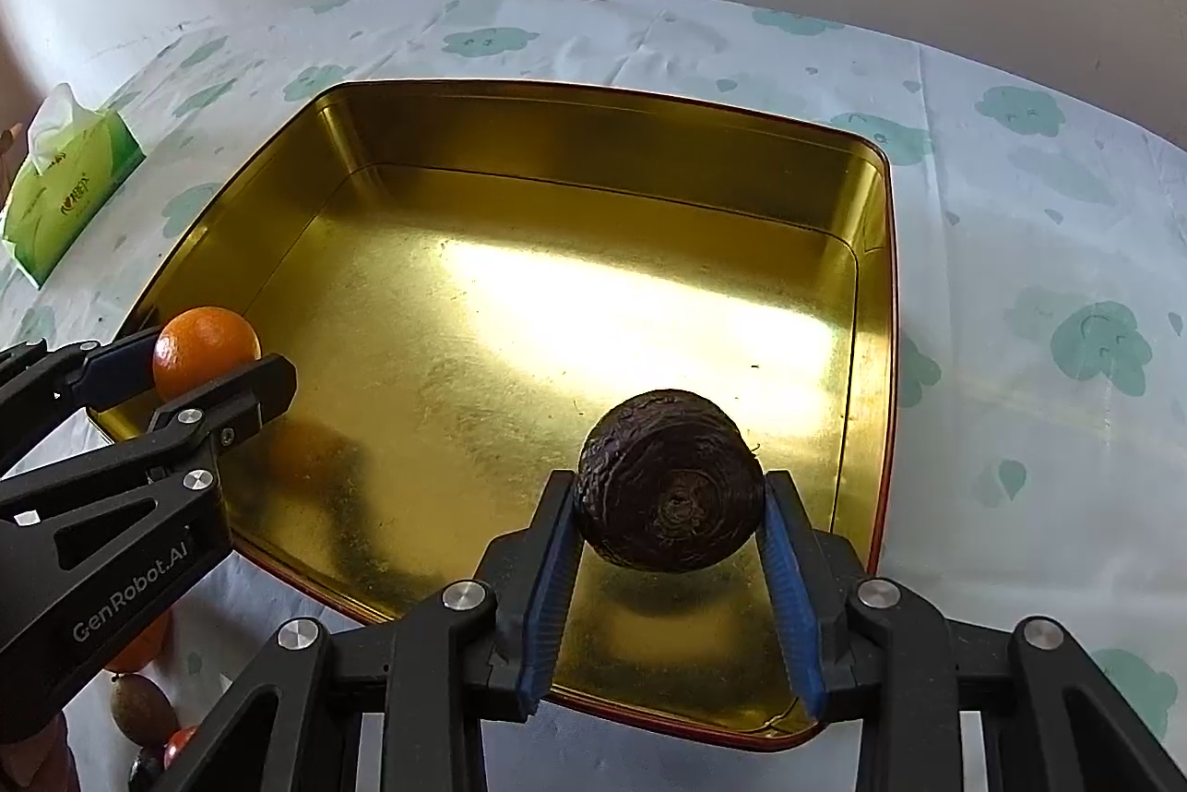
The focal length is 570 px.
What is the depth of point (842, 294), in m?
0.20
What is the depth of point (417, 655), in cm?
6.2
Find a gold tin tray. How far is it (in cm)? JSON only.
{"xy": [469, 268], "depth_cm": 20.4}
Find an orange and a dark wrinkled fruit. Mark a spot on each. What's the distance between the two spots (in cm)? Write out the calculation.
Orange: at (203, 342), depth ≈ 12.4 cm
Dark wrinkled fruit: at (670, 488), depth ≈ 10.5 cm
Difference across the image ≈ 13.8 cm
Depth difference = 12.4 − 10.5 = 1.9 cm
Distance = √(difference across the image² + depth difference²) = √(13.8² + 1.9²) = 13.9 cm
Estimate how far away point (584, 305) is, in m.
0.19
